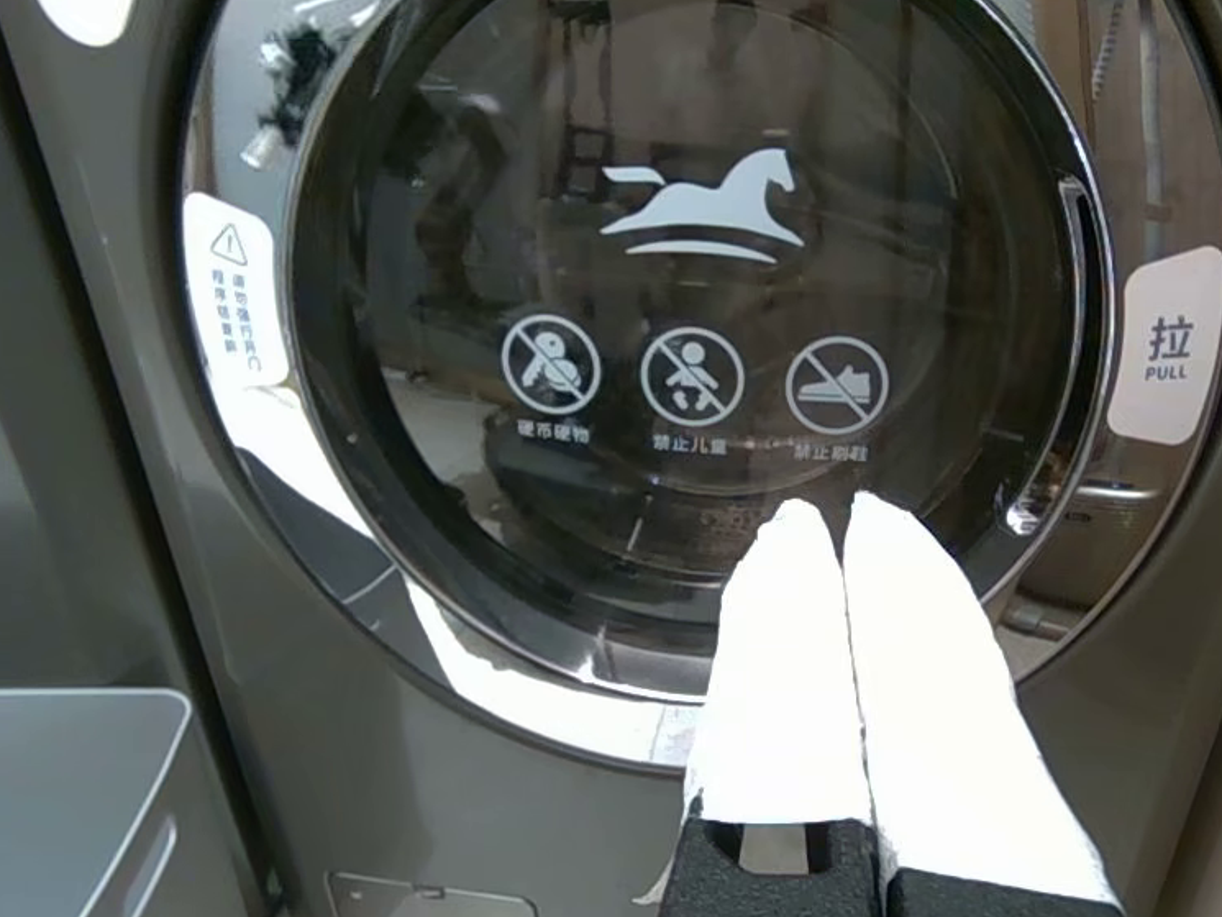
Operator: How far away does the white pull label seen at (x=1180, y=286) sit from the point where this was shot? Report lengths in inches. Digits only.
Robot: 20.0
Operator: Let me know whether the white pull label seen at (x=1180, y=286) exceeds 1.5 inches in width. True or false?
Robot: true
Operator: The white pull label seen at (x=1180, y=286) — real length? Report lengths in inches. Digits only.
Robot: 3.7
